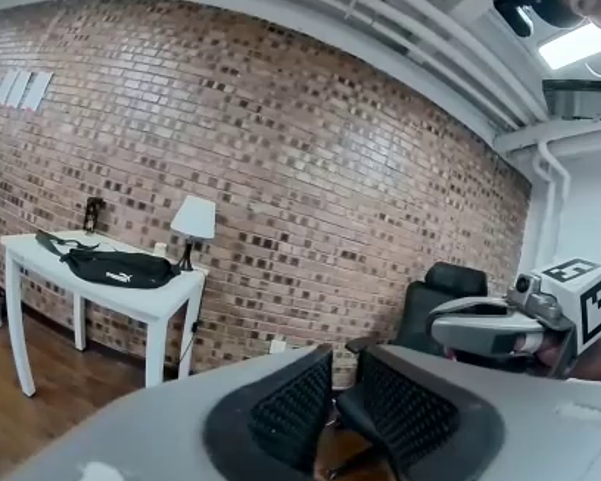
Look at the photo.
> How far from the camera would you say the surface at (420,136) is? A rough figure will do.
1.4 meters.
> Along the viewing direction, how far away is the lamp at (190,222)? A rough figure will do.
1.0 meters.
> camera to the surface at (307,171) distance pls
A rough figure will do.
1.3 meters.
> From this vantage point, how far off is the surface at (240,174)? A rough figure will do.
1.2 meters.
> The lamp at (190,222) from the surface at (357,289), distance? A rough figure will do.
1.0 meters.
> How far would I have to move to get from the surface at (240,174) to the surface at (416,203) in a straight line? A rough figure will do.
1.2 meters.
